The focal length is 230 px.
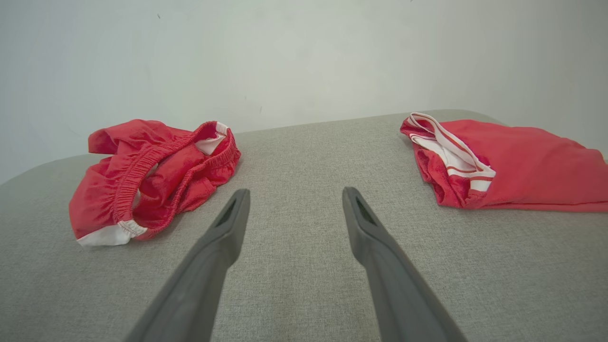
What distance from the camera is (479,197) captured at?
0.658 feet

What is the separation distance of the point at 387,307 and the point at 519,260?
0.191m

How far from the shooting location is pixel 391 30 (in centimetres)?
52.9

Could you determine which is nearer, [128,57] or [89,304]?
[89,304]

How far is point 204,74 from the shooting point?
583 mm

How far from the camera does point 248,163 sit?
33.7 centimetres

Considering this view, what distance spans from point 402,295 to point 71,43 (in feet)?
2.828

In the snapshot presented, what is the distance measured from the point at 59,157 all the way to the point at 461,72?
1199mm

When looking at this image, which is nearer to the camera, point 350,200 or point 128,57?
point 350,200

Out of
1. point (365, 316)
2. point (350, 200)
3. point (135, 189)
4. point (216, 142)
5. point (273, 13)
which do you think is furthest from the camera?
point (273, 13)

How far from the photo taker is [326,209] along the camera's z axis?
24.2 centimetres

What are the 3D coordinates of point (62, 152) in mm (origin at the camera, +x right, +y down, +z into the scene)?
(-754, -113, 698)

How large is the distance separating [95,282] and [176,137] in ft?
0.589

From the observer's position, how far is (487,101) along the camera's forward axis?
0.611 meters

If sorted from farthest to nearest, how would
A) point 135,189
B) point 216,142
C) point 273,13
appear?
point 273,13 > point 216,142 > point 135,189

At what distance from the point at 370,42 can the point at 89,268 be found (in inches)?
25.47

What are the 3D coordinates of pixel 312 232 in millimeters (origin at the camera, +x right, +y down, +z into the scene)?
(9, 42, 222)

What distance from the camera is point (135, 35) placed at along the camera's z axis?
53.6 cm

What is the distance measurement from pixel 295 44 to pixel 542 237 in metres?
0.569

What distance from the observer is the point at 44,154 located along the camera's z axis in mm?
702

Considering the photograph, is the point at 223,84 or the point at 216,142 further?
the point at 223,84

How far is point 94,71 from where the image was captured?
57.6cm

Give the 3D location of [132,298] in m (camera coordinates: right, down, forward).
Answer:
(-0.147, 0.094, 0.195)
